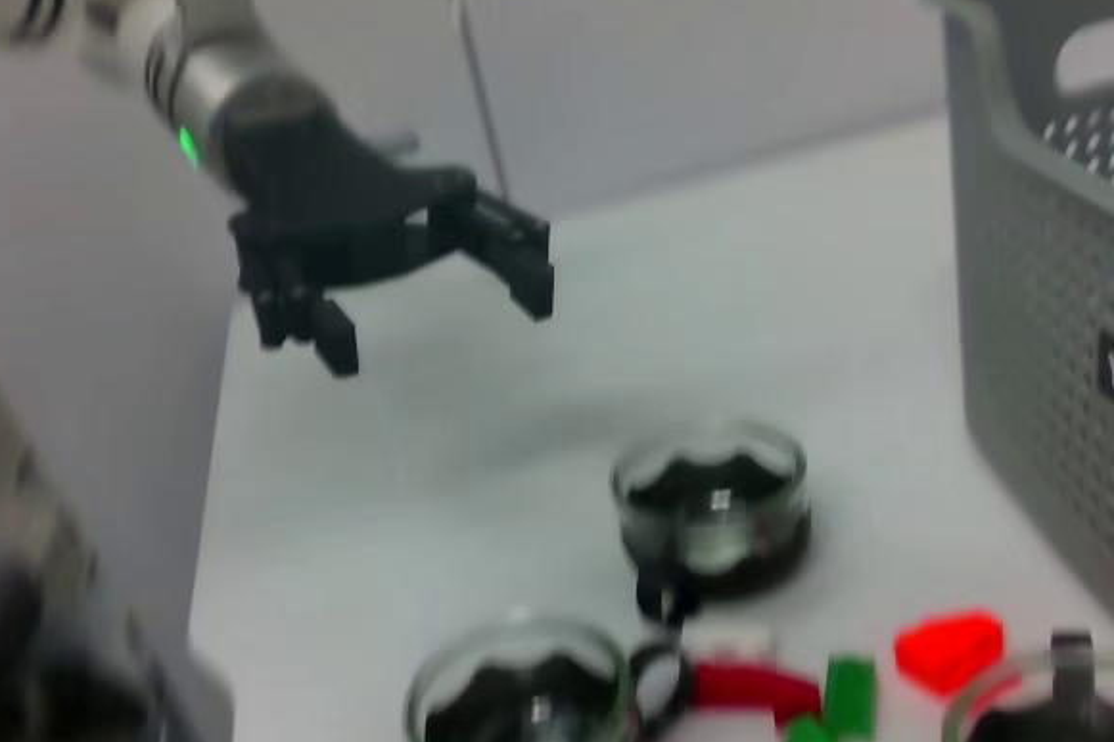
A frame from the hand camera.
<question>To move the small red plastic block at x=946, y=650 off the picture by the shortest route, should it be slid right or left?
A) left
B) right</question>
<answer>B</answer>
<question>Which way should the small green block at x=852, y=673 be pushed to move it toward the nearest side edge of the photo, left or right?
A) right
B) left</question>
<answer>A</answer>
